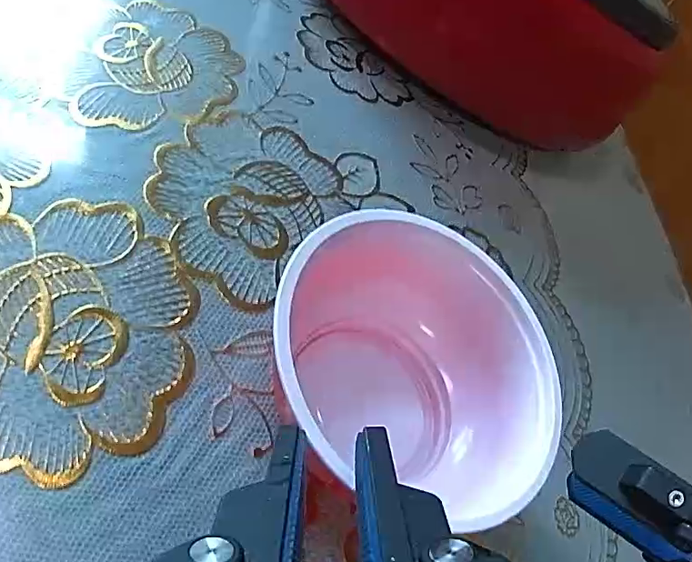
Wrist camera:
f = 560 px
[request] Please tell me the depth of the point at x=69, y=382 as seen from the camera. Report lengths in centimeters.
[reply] 17.7
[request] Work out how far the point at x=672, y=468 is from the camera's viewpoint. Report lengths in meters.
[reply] 0.319
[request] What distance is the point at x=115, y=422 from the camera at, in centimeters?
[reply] 17.9
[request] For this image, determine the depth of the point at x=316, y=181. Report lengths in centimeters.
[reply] 28.5
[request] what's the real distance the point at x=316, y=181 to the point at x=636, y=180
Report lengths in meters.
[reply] 0.390
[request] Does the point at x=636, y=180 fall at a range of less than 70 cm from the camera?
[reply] yes
